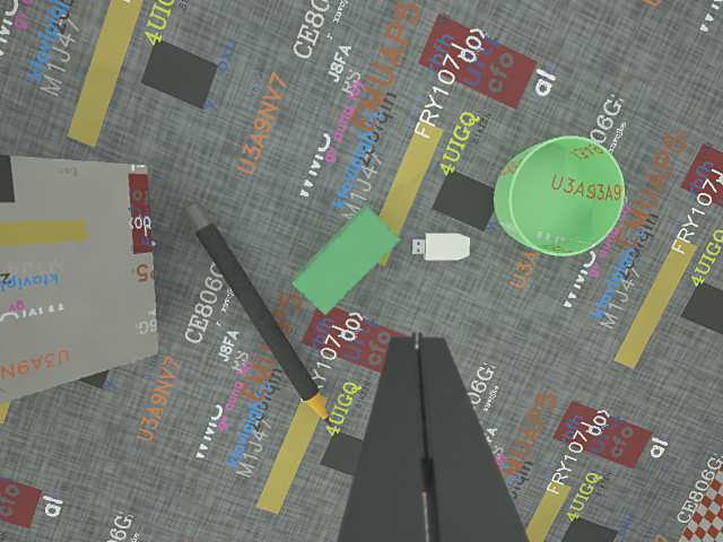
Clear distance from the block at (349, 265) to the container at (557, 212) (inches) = 2.1
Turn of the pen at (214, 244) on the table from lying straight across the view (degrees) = 60
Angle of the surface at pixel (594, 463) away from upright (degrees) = 90
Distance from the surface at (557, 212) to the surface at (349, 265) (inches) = 4.6
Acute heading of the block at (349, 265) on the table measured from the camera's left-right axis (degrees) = 45
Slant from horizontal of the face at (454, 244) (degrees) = 1
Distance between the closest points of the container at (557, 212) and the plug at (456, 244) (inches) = 0.7
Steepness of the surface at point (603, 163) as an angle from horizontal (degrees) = 87
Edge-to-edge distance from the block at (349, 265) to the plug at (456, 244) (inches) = 0.4
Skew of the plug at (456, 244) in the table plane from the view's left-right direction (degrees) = 0
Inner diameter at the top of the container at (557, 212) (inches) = 2.1
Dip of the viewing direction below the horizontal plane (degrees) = 80
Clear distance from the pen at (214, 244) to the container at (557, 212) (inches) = 5.0
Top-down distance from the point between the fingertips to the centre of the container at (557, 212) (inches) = 3.9
